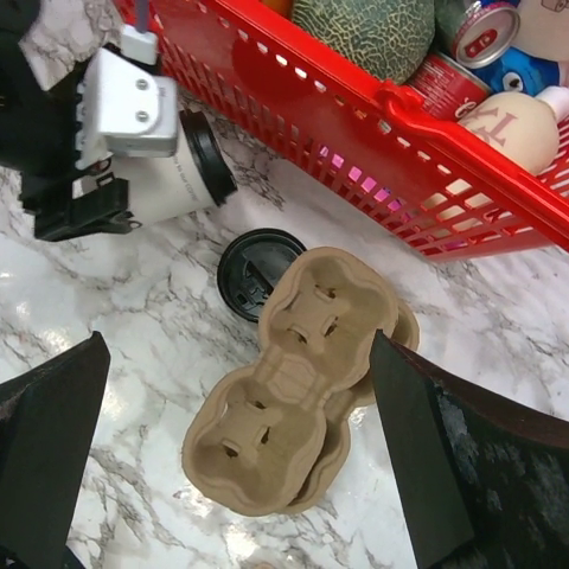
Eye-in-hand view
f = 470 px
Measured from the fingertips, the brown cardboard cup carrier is 8.9 inches away.
